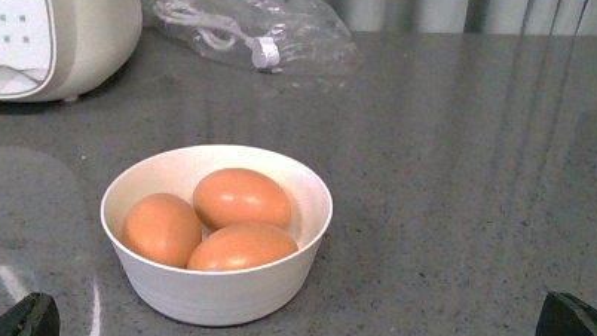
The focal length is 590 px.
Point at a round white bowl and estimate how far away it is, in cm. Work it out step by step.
Location: (189, 296)
Endpoints: (107, 234), (323, 234)
Span in the image = 323 - 107 = 216 px
Real span: about 10.9 cm
Depth = focal length * real span / span in the image = 590 * 10.9 / 216 = 29.8 cm
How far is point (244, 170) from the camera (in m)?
0.334
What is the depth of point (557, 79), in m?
0.579
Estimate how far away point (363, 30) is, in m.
0.717
